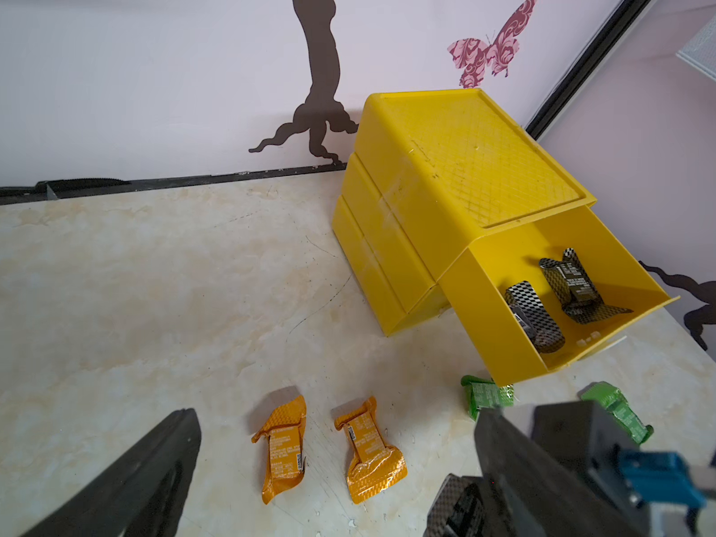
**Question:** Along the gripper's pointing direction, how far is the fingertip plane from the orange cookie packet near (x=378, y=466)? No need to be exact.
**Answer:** Around 5 in forward.

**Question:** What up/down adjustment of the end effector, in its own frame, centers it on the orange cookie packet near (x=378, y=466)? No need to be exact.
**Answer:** The gripper should go 10 in down.

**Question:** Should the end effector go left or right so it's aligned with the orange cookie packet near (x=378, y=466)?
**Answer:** Should be right.

